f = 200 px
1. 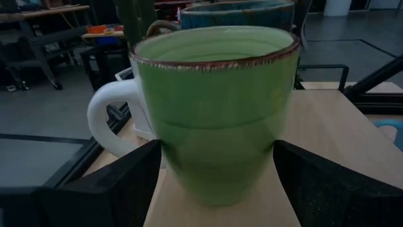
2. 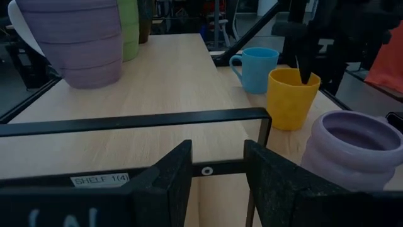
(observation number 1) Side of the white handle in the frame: left.
